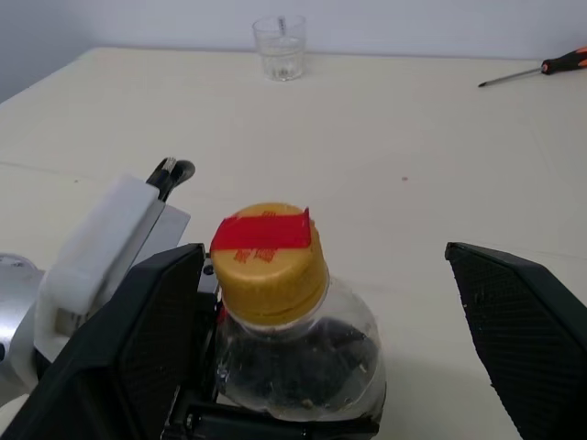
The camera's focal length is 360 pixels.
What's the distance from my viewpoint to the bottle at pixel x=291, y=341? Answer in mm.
~106 mm
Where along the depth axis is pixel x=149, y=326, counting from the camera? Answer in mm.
~66 mm
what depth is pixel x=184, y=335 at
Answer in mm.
~83 mm
